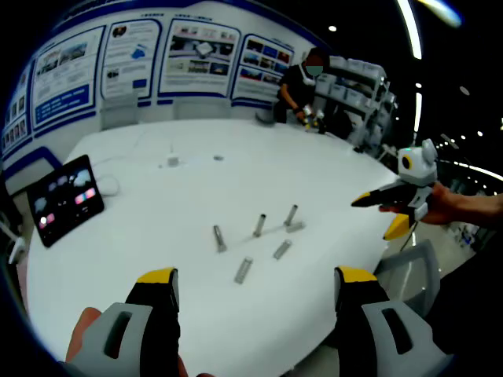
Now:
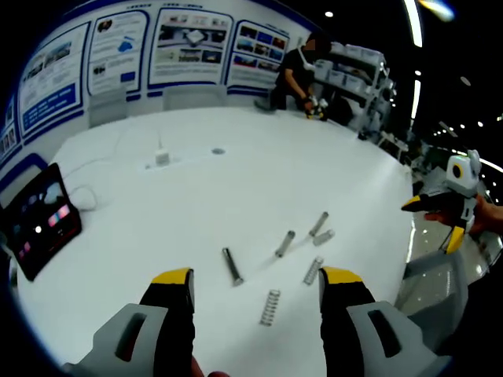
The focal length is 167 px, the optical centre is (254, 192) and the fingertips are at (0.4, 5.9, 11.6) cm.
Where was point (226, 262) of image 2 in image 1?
[214, 235]
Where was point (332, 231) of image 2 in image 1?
[304, 223]
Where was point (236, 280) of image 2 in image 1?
[221, 247]
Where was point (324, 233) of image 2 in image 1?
[297, 224]
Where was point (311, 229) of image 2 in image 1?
[286, 220]
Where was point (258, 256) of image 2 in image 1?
[240, 234]
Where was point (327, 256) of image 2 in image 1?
[297, 241]
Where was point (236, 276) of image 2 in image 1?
[221, 244]
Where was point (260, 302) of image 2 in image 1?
[236, 265]
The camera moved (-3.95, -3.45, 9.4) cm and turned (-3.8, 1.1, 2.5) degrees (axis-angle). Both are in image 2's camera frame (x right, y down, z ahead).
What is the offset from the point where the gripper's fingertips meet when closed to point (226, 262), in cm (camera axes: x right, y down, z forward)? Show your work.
Match in image 1: (214, 235)
Lens distortion: too large to triangulate
Depth by eye ≈ 23.0 cm
Right of the camera ≈ -4.2 cm
Down from the camera ≈ 10.4 cm
Offset = (right, down, depth) - fingertips = (-4.2, 10.4, 23.0) - (0.4, 5.9, 11.6) = (-4.6, 4.5, 11.4) cm
If I closed now, would that point be between the fingertips? no
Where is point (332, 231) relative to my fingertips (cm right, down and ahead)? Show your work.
Match in image 1: (304, 223)
Lens distortion: too large to triangulate
Depth by eye ≈ 30.2 cm
Right of the camera ≈ 15.5 cm
Down from the camera ≈ 7.8 cm
Offset = (right, down, depth) - fingertips = (15.5, 7.8, 30.2) - (0.4, 5.9, 11.6) = (15.1, 1.9, 18.6) cm
If I closed now, would that point be between the fingertips? no
